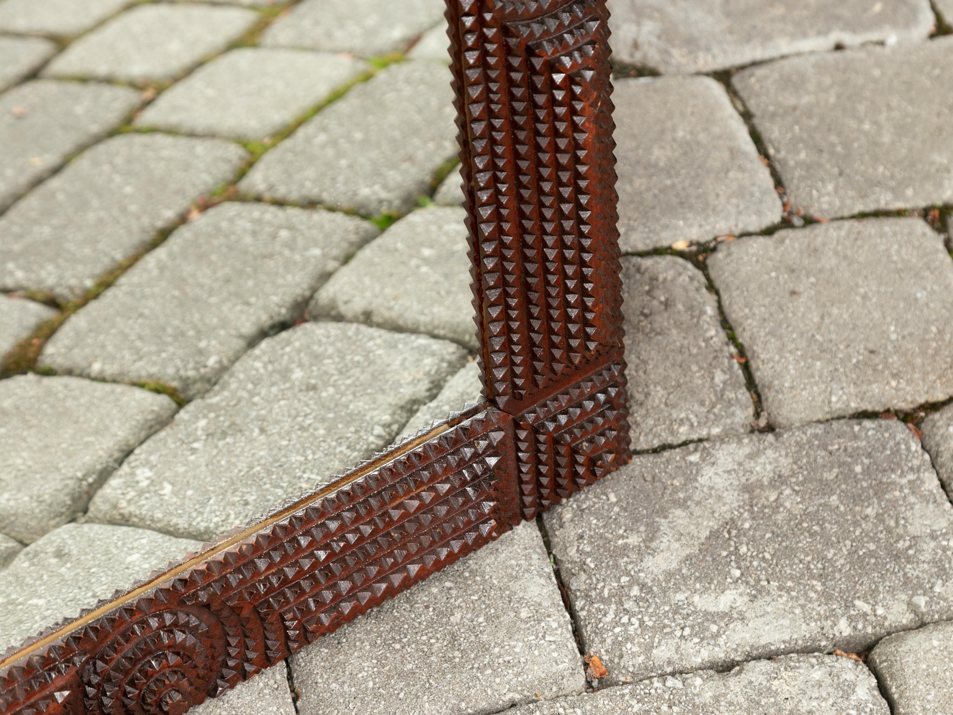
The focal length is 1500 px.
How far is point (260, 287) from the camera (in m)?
0.78
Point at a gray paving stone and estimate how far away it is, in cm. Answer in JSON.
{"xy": [277, 426], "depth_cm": 69.5}
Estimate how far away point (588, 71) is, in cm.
55.7
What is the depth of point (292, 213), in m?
0.83
